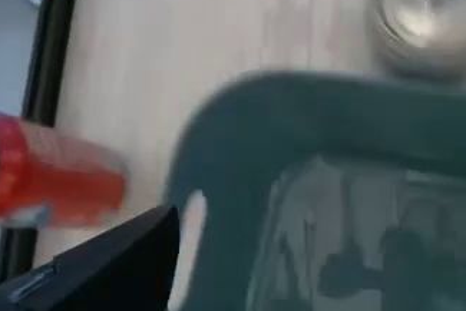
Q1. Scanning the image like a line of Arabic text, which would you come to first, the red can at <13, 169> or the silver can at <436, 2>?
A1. the silver can

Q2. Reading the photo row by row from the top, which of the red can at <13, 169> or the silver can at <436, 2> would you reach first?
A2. the silver can

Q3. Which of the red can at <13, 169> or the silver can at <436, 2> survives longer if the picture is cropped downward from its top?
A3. the red can

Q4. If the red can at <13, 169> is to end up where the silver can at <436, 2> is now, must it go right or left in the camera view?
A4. right

